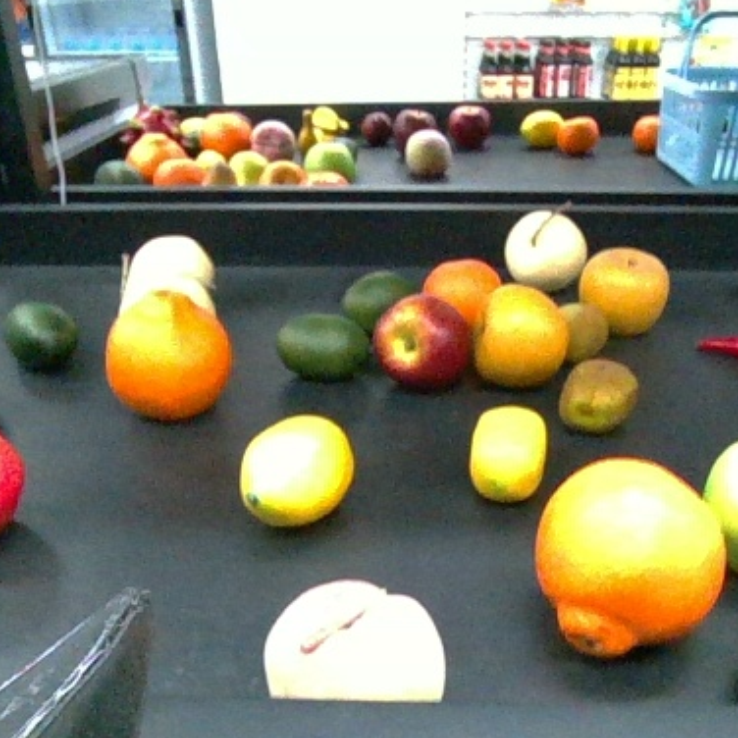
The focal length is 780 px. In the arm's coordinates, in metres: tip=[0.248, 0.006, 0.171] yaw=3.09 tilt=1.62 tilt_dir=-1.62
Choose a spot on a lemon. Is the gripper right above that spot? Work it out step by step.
Lemon: pixel (295, 468)
Spot straight below the gripper: below the image
Error right in the image ≈ -0.081 m
Error up in the image ≈ 0.351 m
Image right, in the arm's axes = (cos(yaw), sin(yaw)) = (cos(3.09), sin(3.09)) = (-0.999, 0.052)
Image up, in the arm's axes = (-sin(yaw), cos(yaw)) = (-0.052, -0.999)
Move = error right × image right + error up × image up = -0.081 × (-0.999, 0.052) + 0.351 × (-0.052, -0.999) = (0.063, -0.355) m
Target = tip + move = (0.248, 0.006) + (0.063, -0.355) = (0.311, -0.349) m
Distance to move = √(0.063² + (-0.355)²) = 0.361 m
Lined up (within 0.02 m)? 0.361 ≥ 0.02, so no
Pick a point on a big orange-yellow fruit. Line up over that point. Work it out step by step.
Big orange-yellow fruit: pixel (631, 548)
Spot straight below the gripper: below the image
Error right in the image ≈ 0.097 m
Error up in the image ≈ 0.232 m
Image right, in the arm's axes = (cos(yaw), sin(yaw)) = (cos(3.09), sin(3.09)) = (-0.999, 0.052)
Image up, in the arm's axes = (-sin(yaw), cos(yaw)) = (-0.052, -0.999)
Move = error right × image right + error up × image up = 0.097 × (-0.999, 0.052) + 0.232 × (-0.052, -0.999) = (-0.109, -0.227) m
Target = tip + move = (0.248, 0.006) + (-0.109, -0.227) = (0.139, -0.221) m
Distance to move = √((-0.109)² + (-0.227)²) = 0.252 m
Lined up to begin with (within 0.02 m)? 0.252 ≥ 0.02, so no
